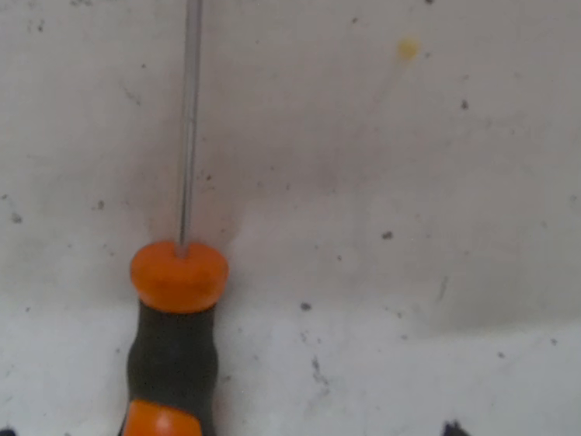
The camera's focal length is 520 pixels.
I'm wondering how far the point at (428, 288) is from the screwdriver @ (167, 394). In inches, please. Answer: 2.3 inches
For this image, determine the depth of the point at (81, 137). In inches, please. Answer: 4.2 inches
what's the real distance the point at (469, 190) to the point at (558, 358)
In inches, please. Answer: 1.7 inches
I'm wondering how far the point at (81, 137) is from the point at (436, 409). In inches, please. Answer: 3.9 inches
